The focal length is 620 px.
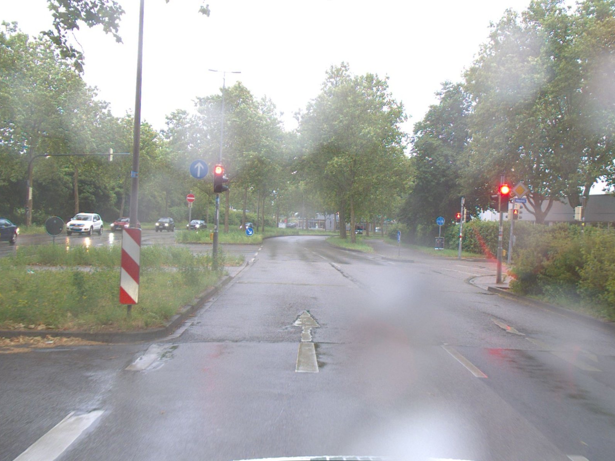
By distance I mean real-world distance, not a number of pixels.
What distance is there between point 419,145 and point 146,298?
159 feet

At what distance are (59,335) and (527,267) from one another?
37.9 ft

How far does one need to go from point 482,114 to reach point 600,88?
8333 millimetres

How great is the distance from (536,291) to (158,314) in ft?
34.9

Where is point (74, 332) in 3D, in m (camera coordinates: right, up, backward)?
(-3.06, -1.28, -8.28)

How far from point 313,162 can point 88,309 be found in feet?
151

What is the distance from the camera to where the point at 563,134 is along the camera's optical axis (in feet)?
139

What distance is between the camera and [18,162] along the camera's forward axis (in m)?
50.3

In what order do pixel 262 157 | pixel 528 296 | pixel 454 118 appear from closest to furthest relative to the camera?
pixel 528 296 → pixel 262 157 → pixel 454 118

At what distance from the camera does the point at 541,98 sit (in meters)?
42.0

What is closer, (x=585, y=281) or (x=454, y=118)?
(x=585, y=281)

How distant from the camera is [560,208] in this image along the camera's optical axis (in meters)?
65.2

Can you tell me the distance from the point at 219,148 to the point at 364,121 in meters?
13.1

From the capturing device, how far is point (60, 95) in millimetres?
47305

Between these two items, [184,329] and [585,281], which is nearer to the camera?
[184,329]

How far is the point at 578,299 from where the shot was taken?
533 inches

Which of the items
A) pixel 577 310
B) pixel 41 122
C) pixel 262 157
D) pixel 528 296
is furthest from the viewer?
pixel 262 157

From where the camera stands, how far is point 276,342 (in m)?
8.23

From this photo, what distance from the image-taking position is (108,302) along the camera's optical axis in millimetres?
10149

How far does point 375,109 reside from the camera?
2205 inches

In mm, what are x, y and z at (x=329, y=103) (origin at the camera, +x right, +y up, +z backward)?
(1867, 10001, -50986)

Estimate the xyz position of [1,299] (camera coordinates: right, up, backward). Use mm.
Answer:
(-4759, -1018, -9824)

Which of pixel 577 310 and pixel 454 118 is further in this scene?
pixel 454 118
